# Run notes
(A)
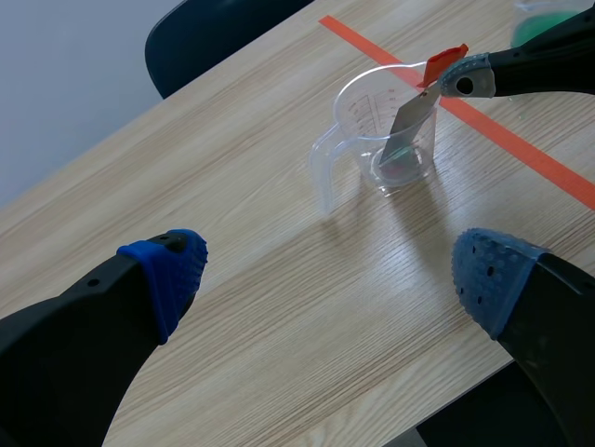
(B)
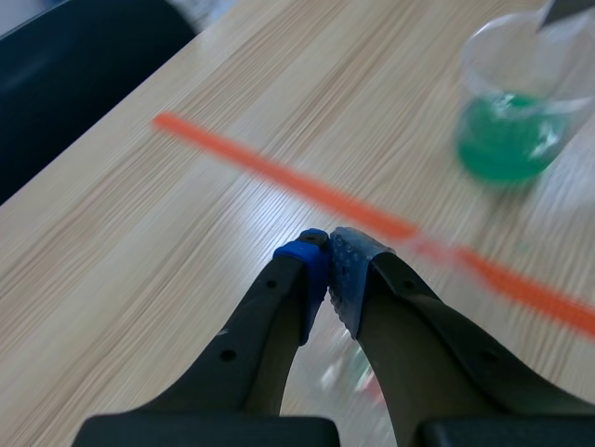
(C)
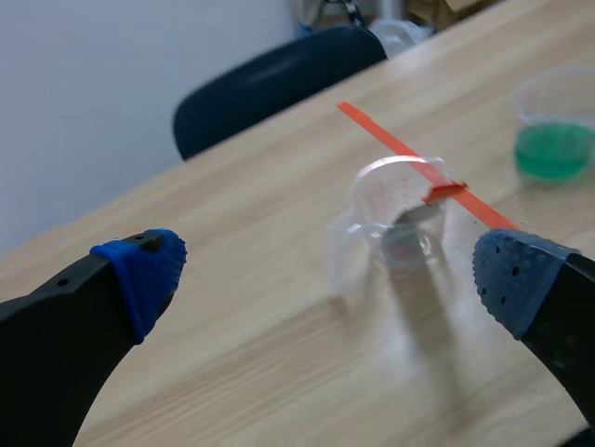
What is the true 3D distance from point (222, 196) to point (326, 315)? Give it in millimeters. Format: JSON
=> {"value_mm": 268}
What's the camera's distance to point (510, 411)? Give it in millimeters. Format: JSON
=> {"value_mm": 275}
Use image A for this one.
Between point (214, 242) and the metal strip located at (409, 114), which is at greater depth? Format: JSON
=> {"value": "point (214, 242)"}
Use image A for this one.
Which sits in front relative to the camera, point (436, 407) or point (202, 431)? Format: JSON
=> {"value": "point (436, 407)"}
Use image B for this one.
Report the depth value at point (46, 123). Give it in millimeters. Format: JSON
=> {"value_mm": 400}
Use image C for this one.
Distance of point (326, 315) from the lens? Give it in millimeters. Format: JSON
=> {"value_mm": 374}
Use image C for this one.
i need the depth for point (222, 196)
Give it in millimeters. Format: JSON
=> {"value_mm": 552}
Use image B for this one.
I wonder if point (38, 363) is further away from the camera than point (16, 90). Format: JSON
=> {"value": false}
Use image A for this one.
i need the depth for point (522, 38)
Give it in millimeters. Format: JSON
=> {"value_mm": 366}
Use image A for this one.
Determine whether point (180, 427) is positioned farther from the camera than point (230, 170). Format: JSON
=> {"value": false}
